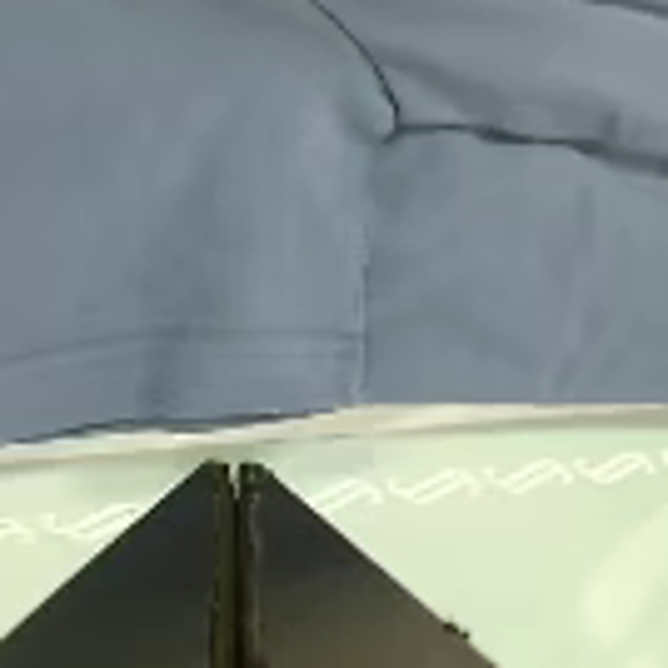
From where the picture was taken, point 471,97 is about 35.4 centimetres away.
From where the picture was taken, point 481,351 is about 36.4 centimetres away.
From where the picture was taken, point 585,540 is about 38.9 centimetres away.
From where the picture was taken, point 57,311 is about 30.3 centimetres away.
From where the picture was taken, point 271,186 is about 32.7 centimetres away.
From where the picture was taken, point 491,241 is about 36.2 centimetres away.
